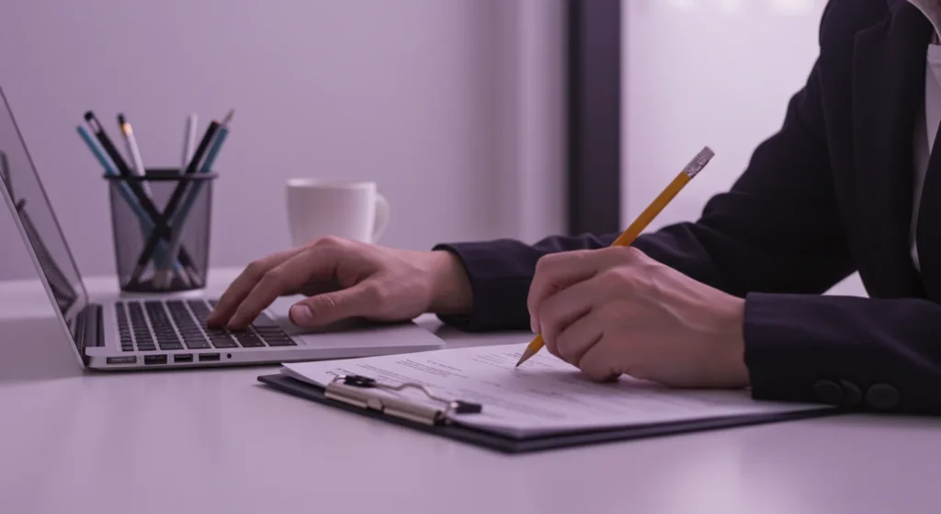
- the black pen @ (131,184) distance from viewpoint: 1.43 m
- straight-line distance the black pen @ (131,184) to point (725,336): 0.68 m
- deeper of the black clipboard @ (549,439) and the yellow pencil @ (642,222): The yellow pencil
- depth reading for the paper @ (537,393): 0.92 m
